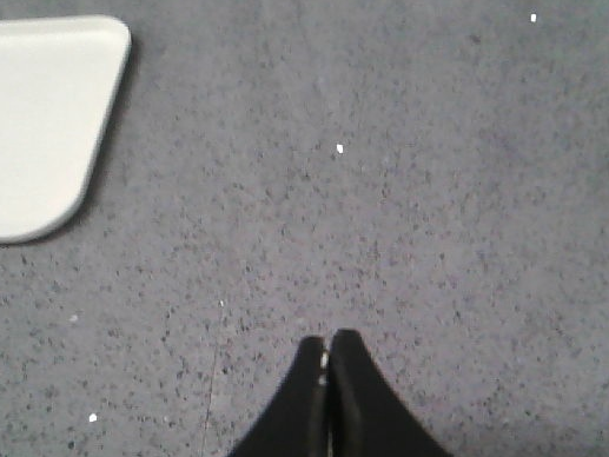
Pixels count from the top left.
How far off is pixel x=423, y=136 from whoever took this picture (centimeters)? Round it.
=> 37 cm
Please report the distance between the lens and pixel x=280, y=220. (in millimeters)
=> 344 mm
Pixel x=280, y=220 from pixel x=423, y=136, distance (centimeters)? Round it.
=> 11 cm
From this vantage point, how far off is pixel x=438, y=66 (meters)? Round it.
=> 0.41 m
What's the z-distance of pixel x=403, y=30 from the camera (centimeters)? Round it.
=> 44 cm
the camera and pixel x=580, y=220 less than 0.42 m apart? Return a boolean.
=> true
